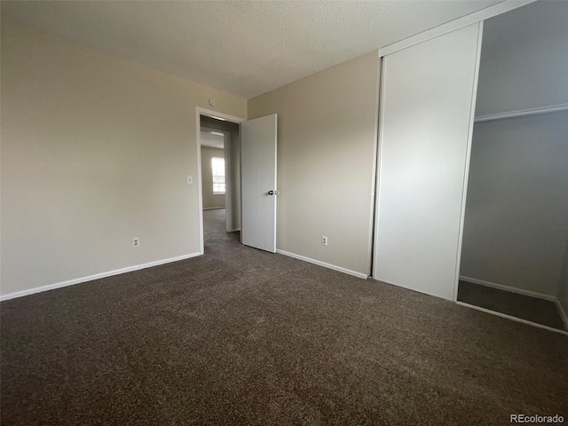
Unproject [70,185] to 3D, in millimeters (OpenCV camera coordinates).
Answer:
(-2282, -299, 2439)

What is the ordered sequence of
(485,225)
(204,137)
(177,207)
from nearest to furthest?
(485,225) < (177,207) < (204,137)

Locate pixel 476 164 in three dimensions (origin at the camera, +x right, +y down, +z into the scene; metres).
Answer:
(2.19, -0.55, 2.60)

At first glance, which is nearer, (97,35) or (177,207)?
(97,35)

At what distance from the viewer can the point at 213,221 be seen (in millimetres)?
6578

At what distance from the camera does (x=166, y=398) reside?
1.19 meters

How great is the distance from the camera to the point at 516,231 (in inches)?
95.4

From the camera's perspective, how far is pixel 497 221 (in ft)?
8.29

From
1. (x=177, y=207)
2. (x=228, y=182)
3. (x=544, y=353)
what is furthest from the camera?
(x=228, y=182)

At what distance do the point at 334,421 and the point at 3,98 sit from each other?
3568 millimetres

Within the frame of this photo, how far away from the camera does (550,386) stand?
4.22ft

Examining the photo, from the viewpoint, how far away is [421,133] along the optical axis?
2.28m

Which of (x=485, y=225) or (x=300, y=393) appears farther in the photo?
(x=485, y=225)

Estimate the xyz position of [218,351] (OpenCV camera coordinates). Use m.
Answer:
(-0.44, 0.93, 1.53)

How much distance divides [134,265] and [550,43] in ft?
16.5

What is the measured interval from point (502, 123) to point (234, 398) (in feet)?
11.3

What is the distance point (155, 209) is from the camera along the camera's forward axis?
3080mm

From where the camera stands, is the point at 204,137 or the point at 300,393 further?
the point at 204,137

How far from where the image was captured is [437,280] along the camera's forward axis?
90.4 inches

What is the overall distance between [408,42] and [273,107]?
1920 millimetres

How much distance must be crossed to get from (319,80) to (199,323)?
3.09 m

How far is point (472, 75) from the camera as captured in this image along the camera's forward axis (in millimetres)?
1992

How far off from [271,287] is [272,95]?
2.88m
